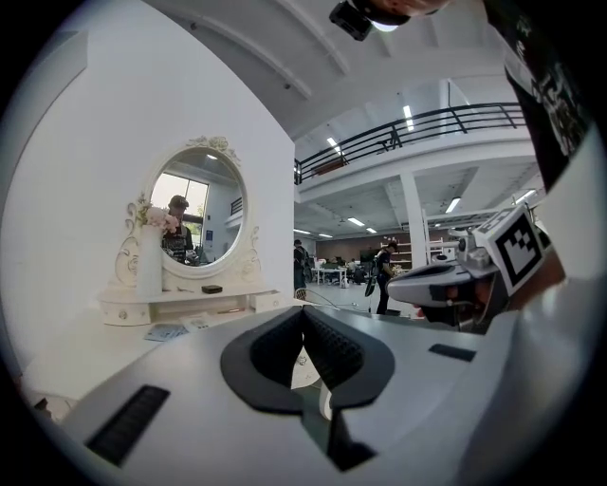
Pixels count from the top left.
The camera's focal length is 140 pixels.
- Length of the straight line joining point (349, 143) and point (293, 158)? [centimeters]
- I get 276.3cm.
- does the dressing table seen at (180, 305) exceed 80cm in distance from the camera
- Nope.
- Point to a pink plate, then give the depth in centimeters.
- I don't see the pink plate anywhere in the frame.
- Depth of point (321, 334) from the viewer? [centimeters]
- Approximately 8.1cm.
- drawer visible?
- Yep.
